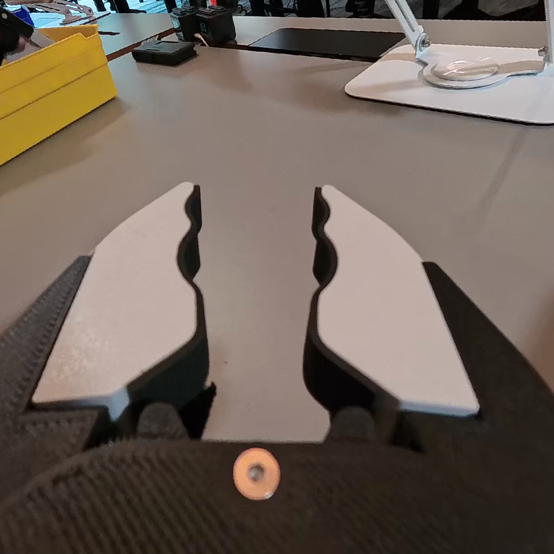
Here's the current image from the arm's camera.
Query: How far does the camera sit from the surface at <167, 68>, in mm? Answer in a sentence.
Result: Relative to the camera, the surface at <167, 68> sits at a depth of 598 mm.
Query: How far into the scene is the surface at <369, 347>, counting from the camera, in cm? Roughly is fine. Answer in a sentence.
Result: Relative to the camera, the surface at <369, 347> sits at a depth of 8 cm.
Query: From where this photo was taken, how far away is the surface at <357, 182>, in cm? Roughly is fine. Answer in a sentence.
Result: From the viewpoint of this photo, the surface at <357, 182> is 31 cm away.
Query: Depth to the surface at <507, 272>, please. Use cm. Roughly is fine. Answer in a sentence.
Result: The camera sees the surface at <507, 272> at a depth of 24 cm.
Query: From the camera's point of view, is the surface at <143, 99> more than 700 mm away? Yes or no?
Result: No
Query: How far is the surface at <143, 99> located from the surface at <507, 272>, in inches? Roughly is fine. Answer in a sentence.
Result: Going straight from the surface at <143, 99> to the surface at <507, 272> covers 20 in.
